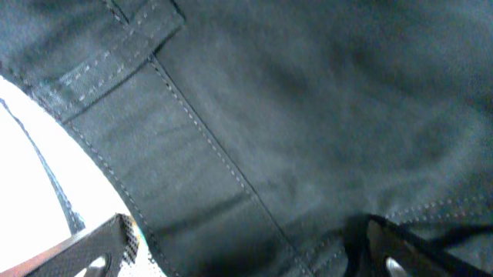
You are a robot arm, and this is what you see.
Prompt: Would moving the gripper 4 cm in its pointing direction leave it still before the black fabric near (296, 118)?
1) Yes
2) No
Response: 2) No

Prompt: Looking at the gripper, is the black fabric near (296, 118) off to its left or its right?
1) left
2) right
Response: 2) right

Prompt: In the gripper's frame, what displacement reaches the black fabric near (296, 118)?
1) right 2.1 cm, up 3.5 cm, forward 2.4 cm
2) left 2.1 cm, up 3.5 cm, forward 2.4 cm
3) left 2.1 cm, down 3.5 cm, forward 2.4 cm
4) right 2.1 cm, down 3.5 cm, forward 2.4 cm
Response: 1) right 2.1 cm, up 3.5 cm, forward 2.4 cm

